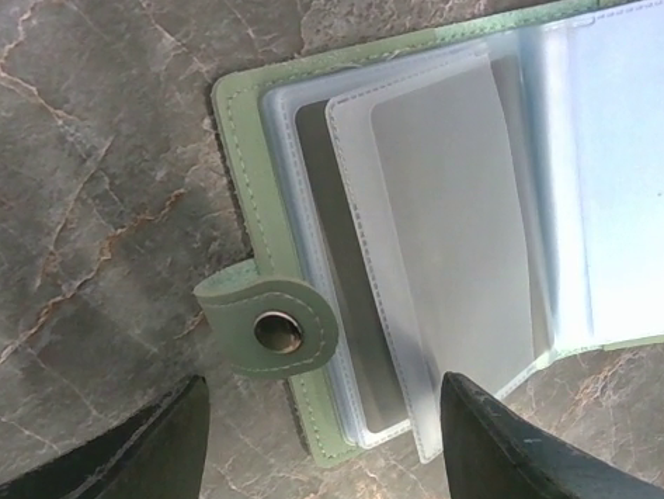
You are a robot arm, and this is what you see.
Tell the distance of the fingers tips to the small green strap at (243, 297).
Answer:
~3.1 centimetres
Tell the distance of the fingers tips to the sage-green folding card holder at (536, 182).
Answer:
~8.4 centimetres
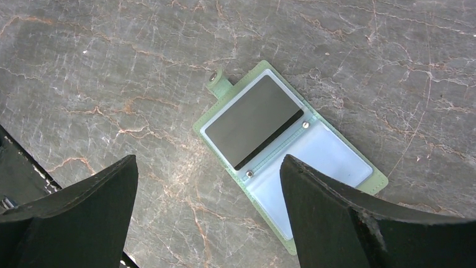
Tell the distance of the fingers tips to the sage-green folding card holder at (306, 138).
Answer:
~13.2 centimetres
